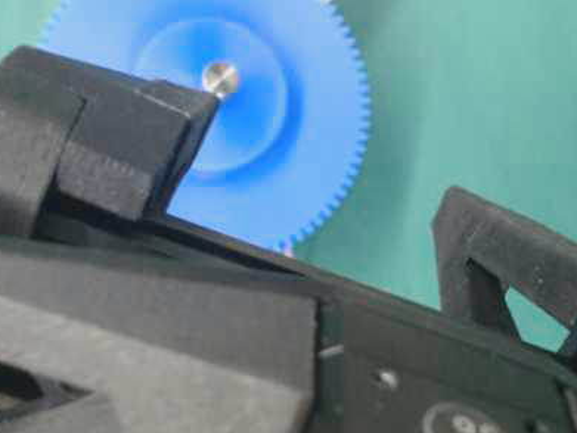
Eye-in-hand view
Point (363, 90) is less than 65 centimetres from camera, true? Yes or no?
yes
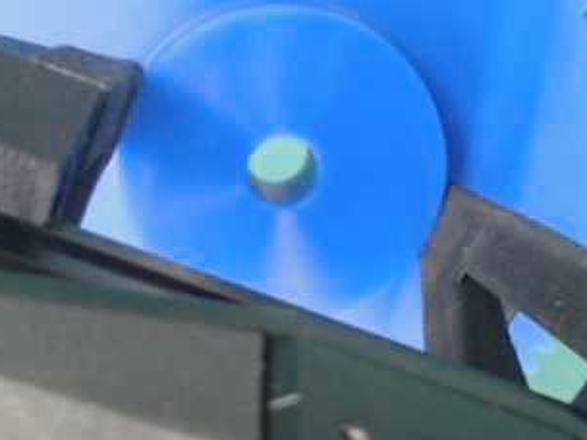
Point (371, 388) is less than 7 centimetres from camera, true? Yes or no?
no
